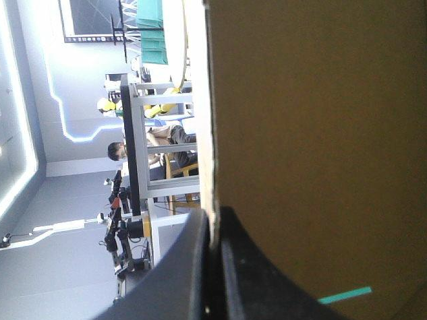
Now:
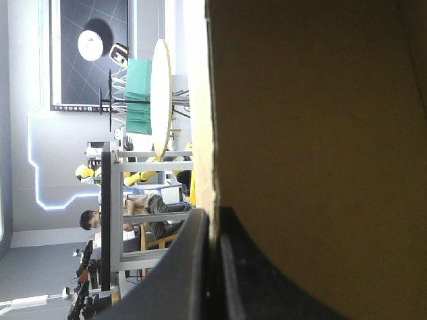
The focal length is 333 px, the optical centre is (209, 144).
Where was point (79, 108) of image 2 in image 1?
[92, 38]
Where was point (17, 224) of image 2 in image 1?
[49, 155]
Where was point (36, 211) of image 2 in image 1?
[65, 143]
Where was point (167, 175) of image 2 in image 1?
[187, 105]
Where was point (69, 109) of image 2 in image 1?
[83, 40]
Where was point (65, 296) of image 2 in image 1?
[100, 220]
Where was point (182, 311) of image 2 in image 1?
on the gripper
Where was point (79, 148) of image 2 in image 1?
[98, 81]
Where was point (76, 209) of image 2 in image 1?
[103, 141]
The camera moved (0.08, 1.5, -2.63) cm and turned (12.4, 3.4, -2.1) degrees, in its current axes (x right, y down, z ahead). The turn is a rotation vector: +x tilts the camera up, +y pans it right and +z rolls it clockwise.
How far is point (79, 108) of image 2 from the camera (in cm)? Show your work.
In image 1: (92, 38)
Lens distortion: small
Corrected for the turn = (92, 38) rotated by (-12.4, -3.4, 2.1) degrees = (78, 108)
Shift in x = 78 - 79 = -1 px, too small to triangulate
Depth ≈ 521.1 cm
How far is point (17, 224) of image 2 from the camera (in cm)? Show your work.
In image 1: (49, 155)
Lens distortion: small
Corrected for the turn = (49, 155) rotated by (-12.4, -3.4, 2.1) degrees = (17, 224)
Shift in x = 17 - 17 = 0 px, too small to triangulate
Depth ≈ 521.3 cm
